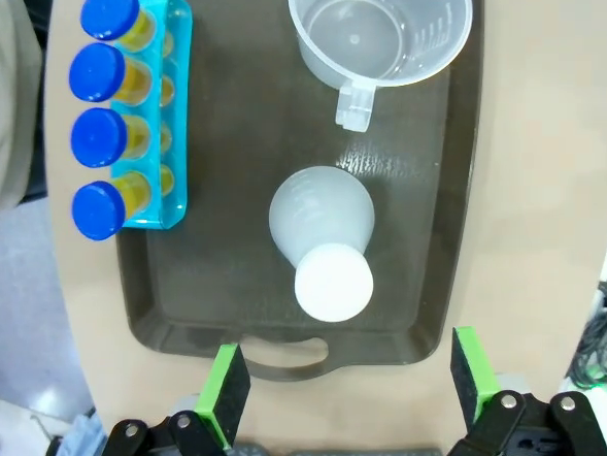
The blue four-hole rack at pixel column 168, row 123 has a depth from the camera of 10 inches.
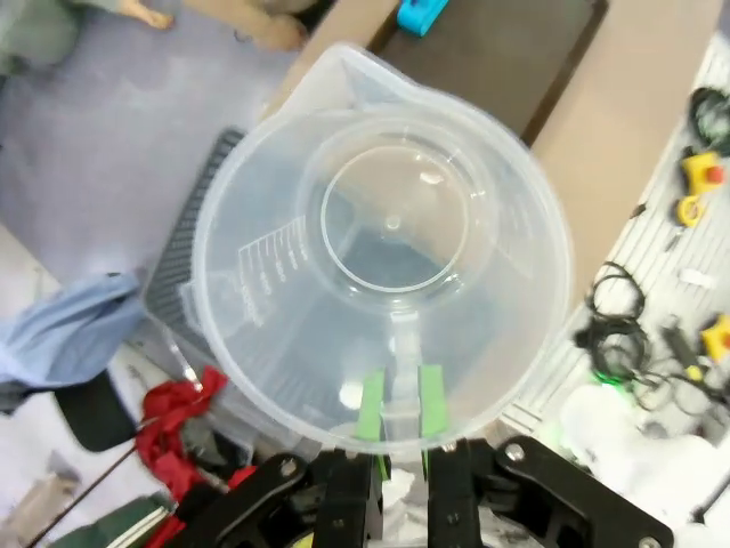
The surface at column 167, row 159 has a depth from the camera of 63 inches.
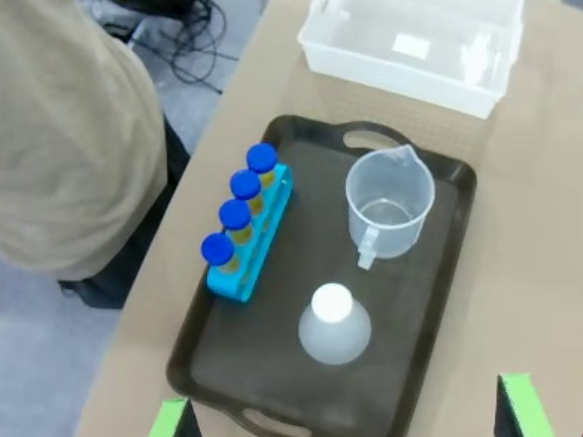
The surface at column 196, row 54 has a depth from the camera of 79 inches.
